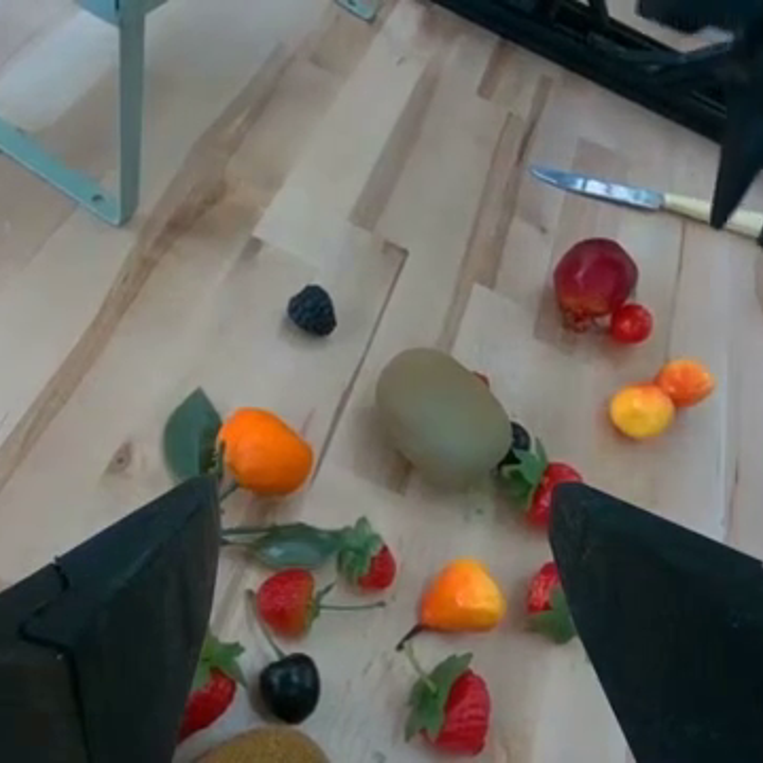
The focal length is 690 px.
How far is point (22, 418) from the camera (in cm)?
30.4
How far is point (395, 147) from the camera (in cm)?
46.4
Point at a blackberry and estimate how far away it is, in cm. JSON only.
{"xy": [308, 306], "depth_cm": 35.7}
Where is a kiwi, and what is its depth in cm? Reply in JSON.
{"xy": [439, 412], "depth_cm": 31.9}
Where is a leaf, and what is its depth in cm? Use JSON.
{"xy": [196, 420], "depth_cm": 32.1}
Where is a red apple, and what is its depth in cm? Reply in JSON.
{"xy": [596, 268], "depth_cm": 40.2}
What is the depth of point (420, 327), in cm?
39.1
